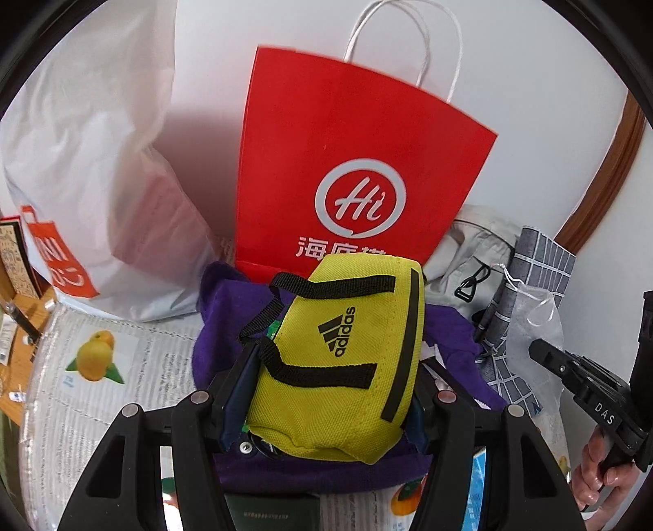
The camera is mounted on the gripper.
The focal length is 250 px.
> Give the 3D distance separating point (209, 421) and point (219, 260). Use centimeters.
approx 23 centimeters
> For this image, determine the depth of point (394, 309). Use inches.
It's roughly 4 inches from the lens.
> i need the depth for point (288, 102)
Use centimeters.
15 centimeters from the camera.
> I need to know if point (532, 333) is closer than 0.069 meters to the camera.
nope
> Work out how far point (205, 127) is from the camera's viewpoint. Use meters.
Approximately 0.23 meters.
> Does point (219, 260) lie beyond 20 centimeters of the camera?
yep
